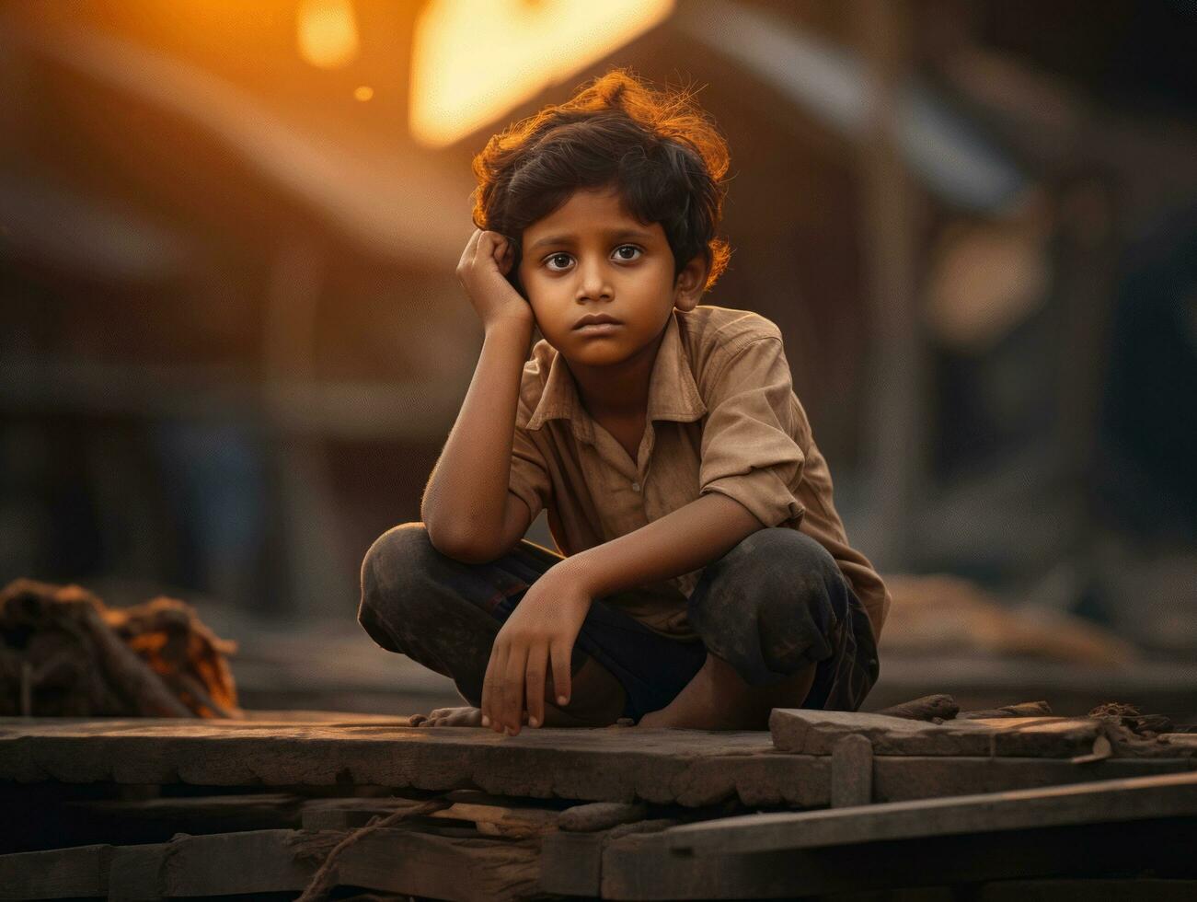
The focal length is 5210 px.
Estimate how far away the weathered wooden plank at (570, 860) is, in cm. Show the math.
Endpoints: (570, 832), (570, 896)
Real size ≈ 4.5 cm
Size in the image = 896 - 832 = 64 px
Distance from the camera = focal length · real size / size in the image = 5210 · 4.5 / 64 = 366.3 cm
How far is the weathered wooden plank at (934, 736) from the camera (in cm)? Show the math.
Endpoints: (769, 731), (1095, 742)
Real size ≈ 22.8 cm
Size in the image = √((1095 - 769)² + (742 - 731)²) = 326 px
Distance from the camera = focal length · real size / size in the image = 5210 · 22.8 / 326 = 364.4 cm
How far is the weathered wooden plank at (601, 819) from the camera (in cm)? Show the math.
Endpoints: (557, 822), (646, 811)
Real size ≈ 6.3 cm
Size in the image = √((646 - 557)² + (822 - 811)²) = 90 px
Distance from the camera = focal length · real size / size in the image = 5210 · 6.3 / 90 = 364.7 cm
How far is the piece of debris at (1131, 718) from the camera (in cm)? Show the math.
Endpoints: (1096, 707), (1170, 732)
Real size ≈ 5.7 cm
Size in the image = √((1170 - 1096)² + (732 - 707)²) = 78 px
Distance from the camera = focal length · real size / size in the image = 5210 · 5.7 / 78 = 380.7 cm
